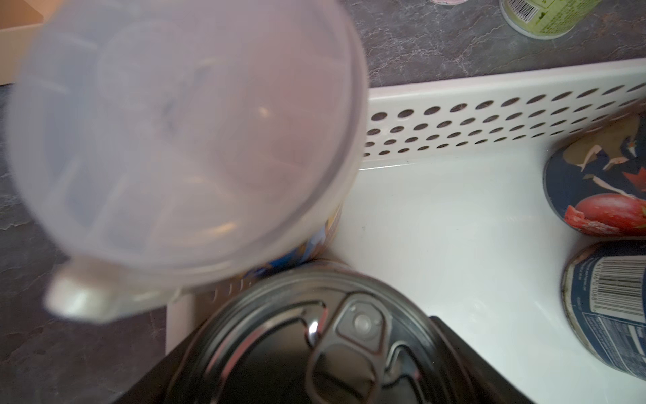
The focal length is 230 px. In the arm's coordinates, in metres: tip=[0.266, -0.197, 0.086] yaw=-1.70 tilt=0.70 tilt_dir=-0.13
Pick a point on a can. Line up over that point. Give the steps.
Can: at (541, 19)
Where the gripper would land: (320, 297)
Gap right in the picture ≈ 0.197 m
Gap up in the picture ≈ 0.220 m
Picture right, in the arm's axes = (cos(yaw), sin(yaw)) = (cos(-1.70), sin(-1.70)) = (-0.129, -0.992)
Picture up, in the arm's axes = (-sin(yaw), cos(yaw)) = (0.992, -0.129)
Move = gap right × picture right + gap up × picture up = 0.197 × (-0.129, -0.992) + 0.220 × (0.992, -0.129) = (0.193, -0.224) m
New position = tip + move = (0.266, -0.197) + (0.193, -0.224) = (0.459, -0.421) m
Distance to move = √(0.193² + (-0.224)²) = 0.296 m
Lined up to begin with (within 0.02 m)? 0.296 ≥ 0.02, so no
